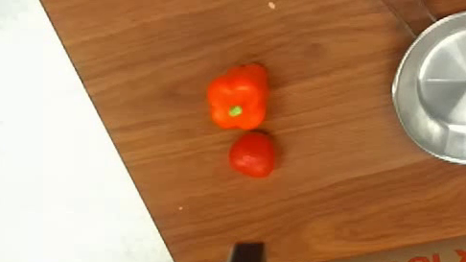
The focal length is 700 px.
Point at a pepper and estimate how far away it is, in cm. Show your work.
Position in the image: (239, 87)
Endpoints: (237, 66), (237, 128)
Size in the image = 128 - 66 = 62 px
Real size ≈ 4.9 cm
Depth = focal length · real size / size in the image = 700 · 4.9 / 62 = 55.3 cm
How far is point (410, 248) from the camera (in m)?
0.705
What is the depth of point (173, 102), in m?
0.627
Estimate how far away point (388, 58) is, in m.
0.586
